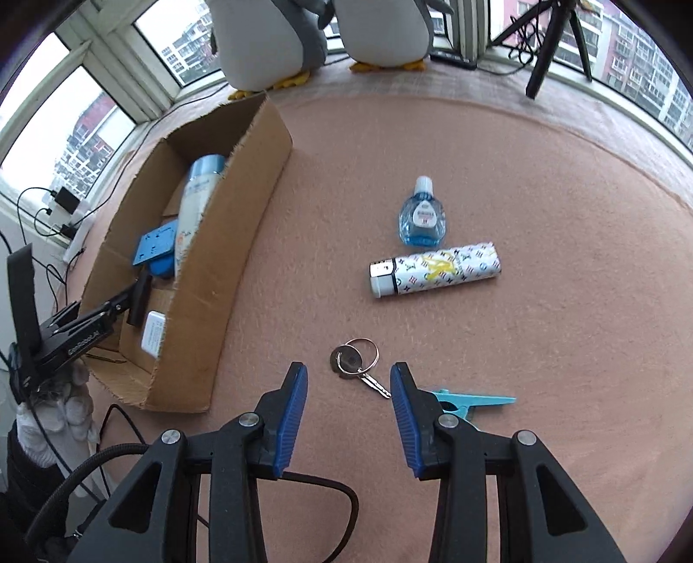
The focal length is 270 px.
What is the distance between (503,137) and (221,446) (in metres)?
0.29

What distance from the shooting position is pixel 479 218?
165 millimetres

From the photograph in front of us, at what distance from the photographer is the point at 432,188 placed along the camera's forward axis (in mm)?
172

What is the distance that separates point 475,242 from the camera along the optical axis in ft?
0.53

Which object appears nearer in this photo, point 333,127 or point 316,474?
point 316,474

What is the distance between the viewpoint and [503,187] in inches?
6.61

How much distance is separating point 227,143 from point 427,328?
269mm

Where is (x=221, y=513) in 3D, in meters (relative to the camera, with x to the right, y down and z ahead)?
(-0.028, 0.047, 0.040)

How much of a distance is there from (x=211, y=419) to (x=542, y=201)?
0.30 m

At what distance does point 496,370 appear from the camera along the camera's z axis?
0.443ft

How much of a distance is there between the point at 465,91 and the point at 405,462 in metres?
0.36

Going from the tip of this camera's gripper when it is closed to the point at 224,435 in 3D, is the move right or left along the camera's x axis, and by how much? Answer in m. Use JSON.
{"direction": "left", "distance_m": 0.038}

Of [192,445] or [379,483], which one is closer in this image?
[192,445]

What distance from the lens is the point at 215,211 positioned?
0.14 m

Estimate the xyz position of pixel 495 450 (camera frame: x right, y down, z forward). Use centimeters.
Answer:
(4.6, 4.6, 6.4)

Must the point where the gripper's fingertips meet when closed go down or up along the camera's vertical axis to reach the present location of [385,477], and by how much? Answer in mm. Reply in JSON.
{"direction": "down", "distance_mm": 67}

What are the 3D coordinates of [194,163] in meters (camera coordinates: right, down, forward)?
(-0.151, -0.135, 0.206)

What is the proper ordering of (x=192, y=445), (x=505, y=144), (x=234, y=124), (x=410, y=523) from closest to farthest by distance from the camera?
(x=192, y=445) < (x=410, y=523) < (x=505, y=144) < (x=234, y=124)

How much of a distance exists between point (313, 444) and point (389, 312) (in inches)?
3.70

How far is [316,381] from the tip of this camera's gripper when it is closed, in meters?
0.04

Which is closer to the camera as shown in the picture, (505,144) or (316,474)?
(316,474)

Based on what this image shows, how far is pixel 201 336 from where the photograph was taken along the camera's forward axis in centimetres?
15.1

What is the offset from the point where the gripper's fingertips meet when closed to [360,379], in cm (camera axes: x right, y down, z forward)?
(0.6, 1.0, 2.3)

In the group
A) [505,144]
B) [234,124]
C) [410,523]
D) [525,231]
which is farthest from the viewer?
[234,124]

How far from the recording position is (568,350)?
0.12 metres

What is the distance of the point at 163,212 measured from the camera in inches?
9.77

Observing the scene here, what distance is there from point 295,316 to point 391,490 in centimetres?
12.6
